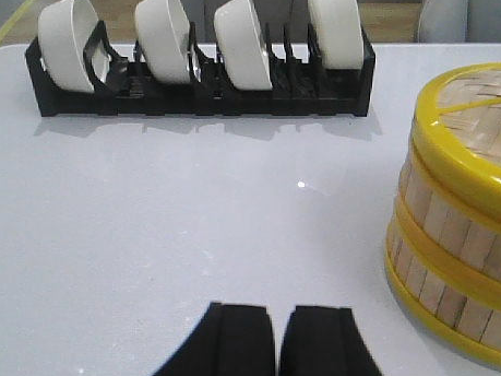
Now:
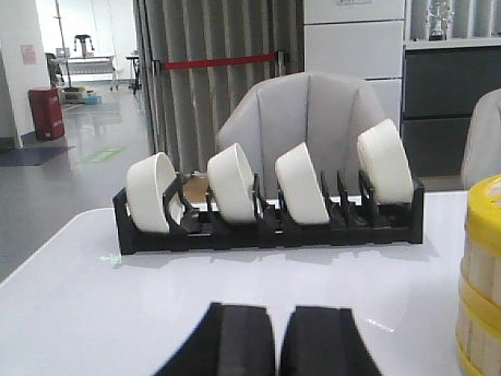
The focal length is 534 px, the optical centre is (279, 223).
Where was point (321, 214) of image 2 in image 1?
[263, 80]
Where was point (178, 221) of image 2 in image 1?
[103, 78]
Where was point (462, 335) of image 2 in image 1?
[391, 245]
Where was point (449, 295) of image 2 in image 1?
[386, 185]
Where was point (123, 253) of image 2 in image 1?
[44, 114]
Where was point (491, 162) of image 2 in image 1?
[451, 6]
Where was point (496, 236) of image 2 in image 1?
[437, 173]
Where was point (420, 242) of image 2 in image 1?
[365, 114]
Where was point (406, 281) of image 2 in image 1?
[346, 164]
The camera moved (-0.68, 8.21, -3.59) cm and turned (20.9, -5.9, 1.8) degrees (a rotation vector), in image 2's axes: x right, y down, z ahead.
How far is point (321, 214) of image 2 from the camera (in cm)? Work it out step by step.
Match in image 1: (263, 80)
Lens distortion: small
Corrected for the turn = (263, 80) rotated by (-20.9, 5.9, -1.8) degrees = (317, 278)
Parallax in y = 278 - 214 = 64 px
Pixels from centre = 278 - 223 = 55 px
Depth = (focal length * move down - pixels from centre * move ahead) / parallax = (534 * 8.21 - 55 * (-3.59)) / 64 = (4384.14 - (-197.45)) / 64 = 4581.59 / 64 = 71.6 cm
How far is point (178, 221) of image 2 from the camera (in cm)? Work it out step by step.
Match in image 1: (103, 78)
Lens distortion: small
Corrected for the turn = (103, 78) rotated by (-20.9, 5.9, -1.8) degrees = (165, 282)
Parallax in y = 282 - 221 = 61 px
Pixels from centre = 282 - 223 = 59 px
Depth = (focal length * move down - pixels from centre * move ahead) / parallax = (534 * 8.21 - 59 * (-3.59)) / 61 = (4384.14 - (-211.81)) / 61 = 4595.95 / 61 = 75.3 cm
